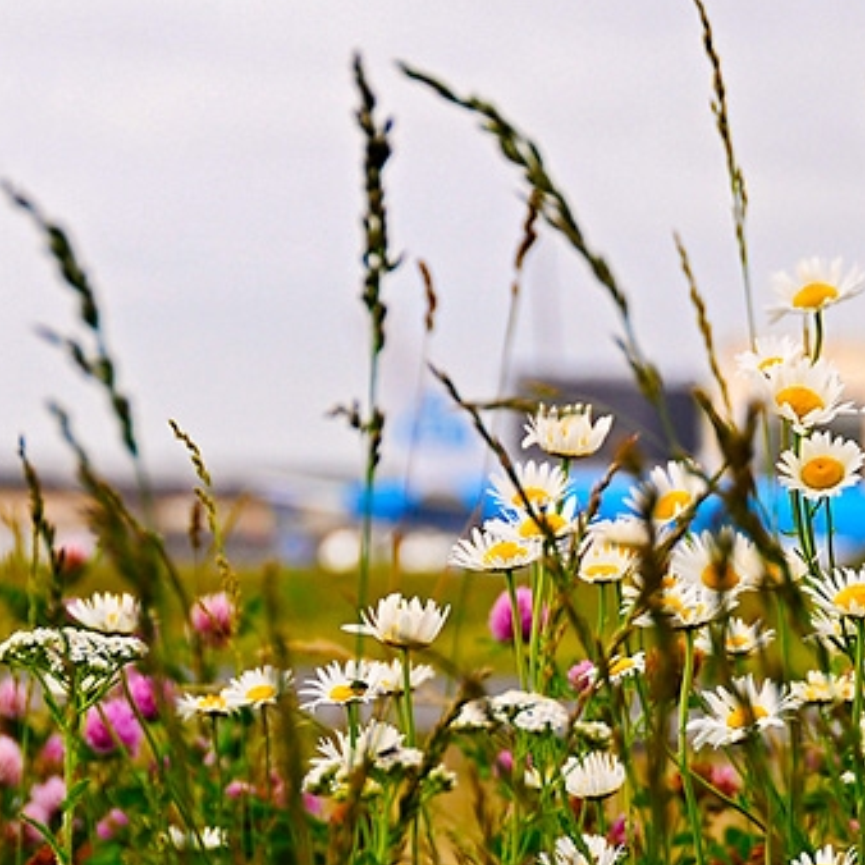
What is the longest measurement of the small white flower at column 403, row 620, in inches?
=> I'd guess 1.8 in.
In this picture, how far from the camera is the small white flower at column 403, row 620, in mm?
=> 1348 mm from the camera.
